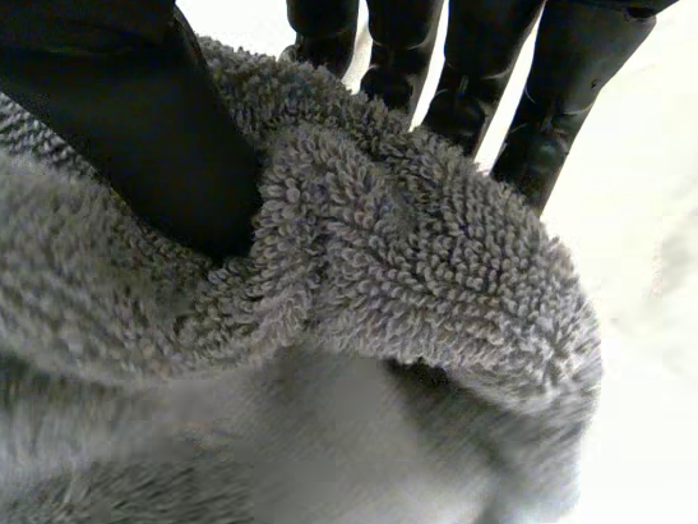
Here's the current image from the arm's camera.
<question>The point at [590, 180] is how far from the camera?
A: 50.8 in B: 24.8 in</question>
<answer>B</answer>
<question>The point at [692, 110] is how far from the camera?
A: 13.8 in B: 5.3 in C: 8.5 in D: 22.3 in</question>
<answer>D</answer>
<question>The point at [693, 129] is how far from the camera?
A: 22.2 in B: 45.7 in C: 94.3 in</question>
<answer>A</answer>
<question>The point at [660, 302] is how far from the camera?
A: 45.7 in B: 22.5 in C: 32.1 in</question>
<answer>B</answer>
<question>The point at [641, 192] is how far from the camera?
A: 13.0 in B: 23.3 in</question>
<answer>B</answer>
